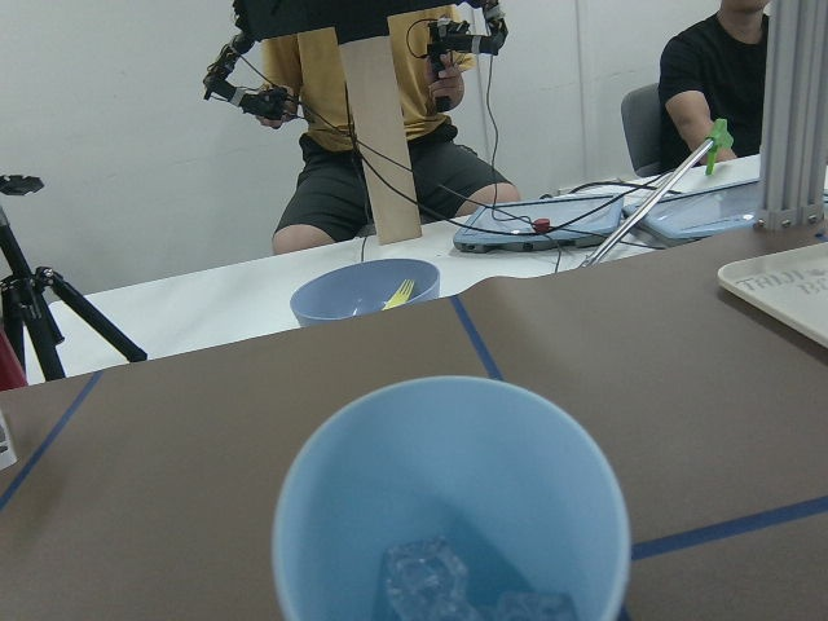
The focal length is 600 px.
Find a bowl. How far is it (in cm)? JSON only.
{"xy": [355, 290], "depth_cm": 84.9}
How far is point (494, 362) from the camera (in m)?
0.528
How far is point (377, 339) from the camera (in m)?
0.614
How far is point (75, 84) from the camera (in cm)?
219.7
